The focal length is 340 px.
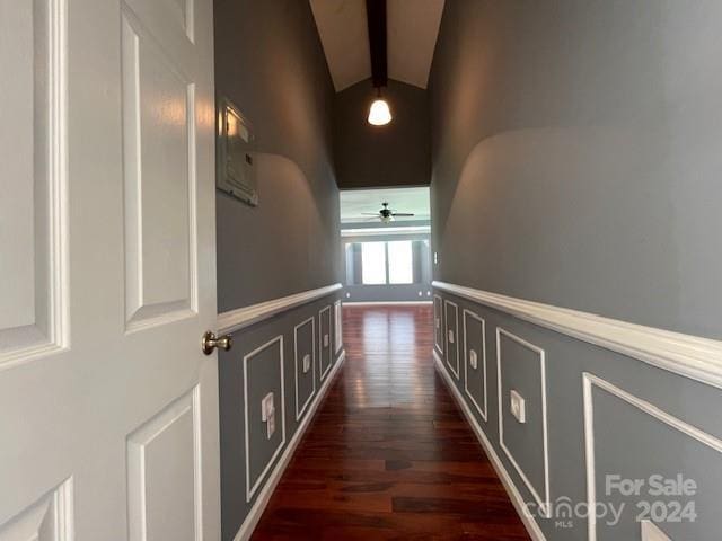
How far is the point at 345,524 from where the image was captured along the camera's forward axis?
1.46 meters

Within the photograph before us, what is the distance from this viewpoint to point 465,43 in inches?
86.0

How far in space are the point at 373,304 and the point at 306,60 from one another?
793cm

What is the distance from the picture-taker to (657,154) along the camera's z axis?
71cm

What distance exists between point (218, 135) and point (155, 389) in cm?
88

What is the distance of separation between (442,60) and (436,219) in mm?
1442

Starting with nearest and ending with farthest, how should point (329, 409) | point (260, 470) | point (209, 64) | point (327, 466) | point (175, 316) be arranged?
point (175, 316) → point (209, 64) → point (260, 470) → point (327, 466) → point (329, 409)

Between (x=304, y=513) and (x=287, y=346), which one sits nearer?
(x=304, y=513)

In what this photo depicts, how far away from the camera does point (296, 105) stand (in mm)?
2271

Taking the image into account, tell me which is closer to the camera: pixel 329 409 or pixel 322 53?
pixel 329 409

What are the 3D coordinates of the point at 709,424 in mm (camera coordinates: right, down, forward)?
(629, 279, 610)

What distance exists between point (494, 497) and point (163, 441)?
1.55m

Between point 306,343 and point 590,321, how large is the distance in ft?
5.96

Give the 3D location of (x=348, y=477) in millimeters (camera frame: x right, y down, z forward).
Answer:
(-68, 1089, 1774)

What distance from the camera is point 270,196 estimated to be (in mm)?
1722

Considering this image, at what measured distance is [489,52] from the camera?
175cm

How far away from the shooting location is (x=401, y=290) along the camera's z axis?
1013cm

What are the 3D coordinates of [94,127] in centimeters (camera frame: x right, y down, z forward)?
(-43, -23, 54)

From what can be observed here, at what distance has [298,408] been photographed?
2.13 meters

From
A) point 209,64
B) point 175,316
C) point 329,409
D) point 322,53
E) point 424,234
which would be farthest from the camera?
point 424,234

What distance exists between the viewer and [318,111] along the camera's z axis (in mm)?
3021

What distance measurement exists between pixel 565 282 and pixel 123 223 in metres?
1.17
